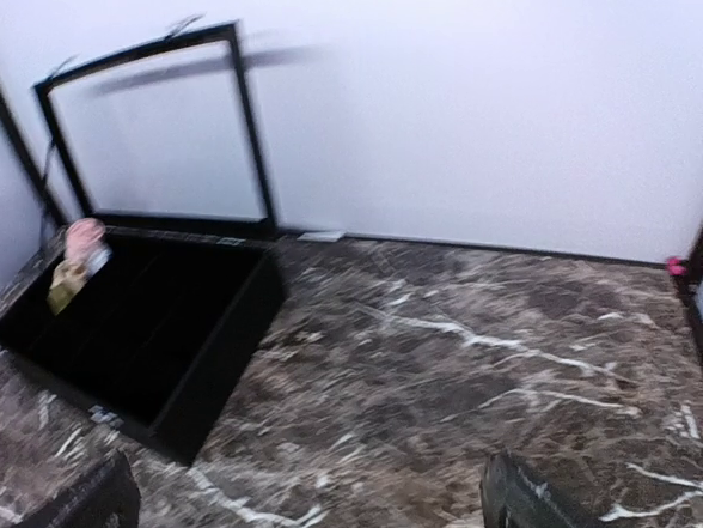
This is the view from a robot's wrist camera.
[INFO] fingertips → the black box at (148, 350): 0.352 m
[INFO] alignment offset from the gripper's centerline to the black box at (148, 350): left: 0.169 m / down: 0.156 m
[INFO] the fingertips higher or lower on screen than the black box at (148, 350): lower
